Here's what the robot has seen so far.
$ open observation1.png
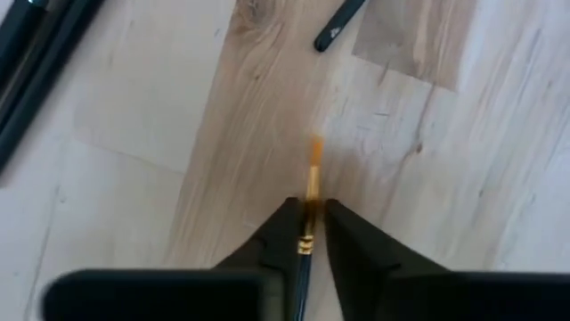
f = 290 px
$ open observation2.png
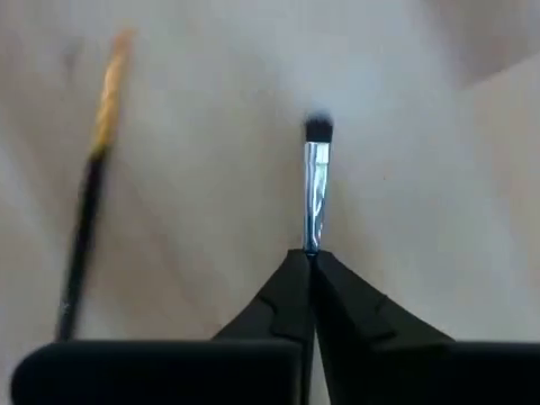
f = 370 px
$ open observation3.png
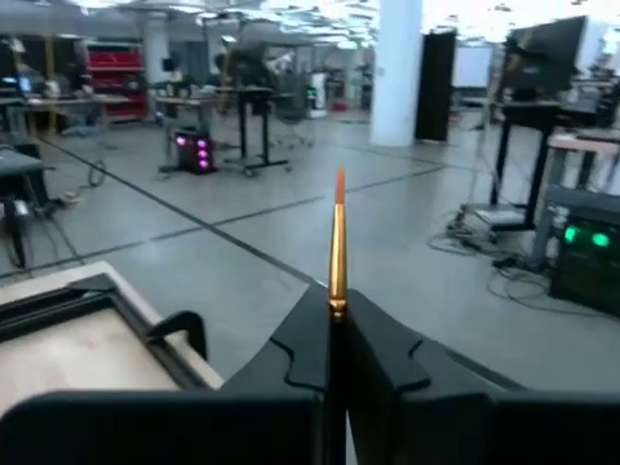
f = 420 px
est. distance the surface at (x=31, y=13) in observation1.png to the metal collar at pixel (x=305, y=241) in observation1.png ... 3.7 inches
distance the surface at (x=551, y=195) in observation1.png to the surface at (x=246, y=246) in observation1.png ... 3.7 inches
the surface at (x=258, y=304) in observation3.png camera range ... 91.3 inches
